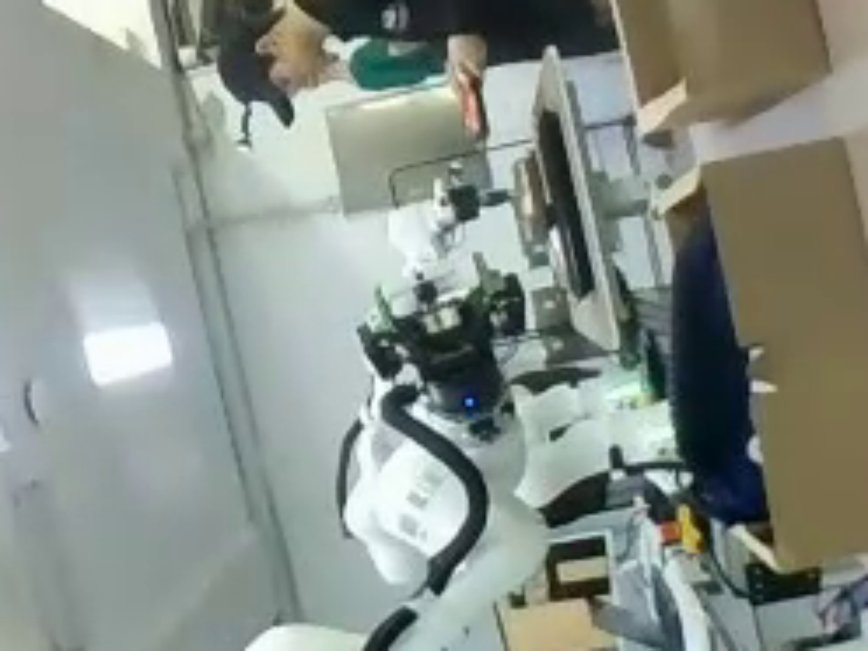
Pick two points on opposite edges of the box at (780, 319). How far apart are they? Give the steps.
Actual span ≈ 23.5 cm
Edge pixels: (747, 158), (831, 562)
Span in pixels = √((831 − 747)² + (562 − 158)²) = 413 px
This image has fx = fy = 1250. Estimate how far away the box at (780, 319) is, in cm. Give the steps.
Distance from the camera = focal length × actual span ÷ span in pixels = 1250 × 23.5 ÷ 413 = 71.1 cm
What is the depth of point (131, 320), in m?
4.861
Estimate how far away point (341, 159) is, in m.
6.030
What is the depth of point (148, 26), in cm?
533.0
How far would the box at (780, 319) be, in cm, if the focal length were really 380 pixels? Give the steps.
Distance from the camera = focal length × actual span ÷ span in pixels = 380 × 23.5 ÷ 413 = 21.6 cm
